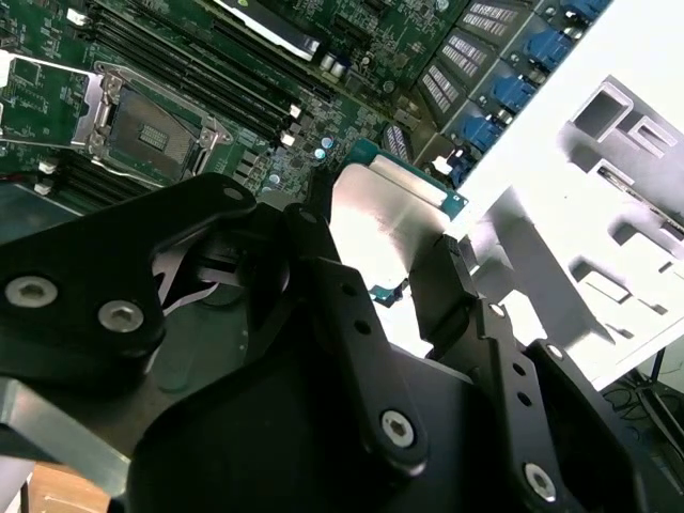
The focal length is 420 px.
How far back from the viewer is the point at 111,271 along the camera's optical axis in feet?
0.24

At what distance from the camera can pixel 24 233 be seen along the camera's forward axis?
0.30 metres

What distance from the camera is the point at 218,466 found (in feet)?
0.18

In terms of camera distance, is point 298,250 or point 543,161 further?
point 543,161

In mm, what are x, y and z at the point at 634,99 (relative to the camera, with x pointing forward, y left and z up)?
(301, -211, 112)

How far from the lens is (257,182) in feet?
1.08

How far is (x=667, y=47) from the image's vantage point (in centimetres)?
28.3

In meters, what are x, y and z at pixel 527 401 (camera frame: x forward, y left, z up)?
(0.086, -0.038, -0.030)

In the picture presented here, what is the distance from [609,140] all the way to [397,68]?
0.17 meters

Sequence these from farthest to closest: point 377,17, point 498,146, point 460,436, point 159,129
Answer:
point 159,129 → point 377,17 → point 498,146 → point 460,436

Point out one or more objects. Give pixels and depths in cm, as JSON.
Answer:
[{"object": "cpu", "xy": [387, 219], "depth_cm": 14.6}]

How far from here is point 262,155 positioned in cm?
31.7

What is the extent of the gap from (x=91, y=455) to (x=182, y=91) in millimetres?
284

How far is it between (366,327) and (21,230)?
1.067 ft

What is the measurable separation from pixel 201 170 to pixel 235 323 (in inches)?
4.94

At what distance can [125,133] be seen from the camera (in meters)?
0.31

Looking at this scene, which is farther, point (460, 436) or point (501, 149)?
point (501, 149)

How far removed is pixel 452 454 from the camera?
72 mm
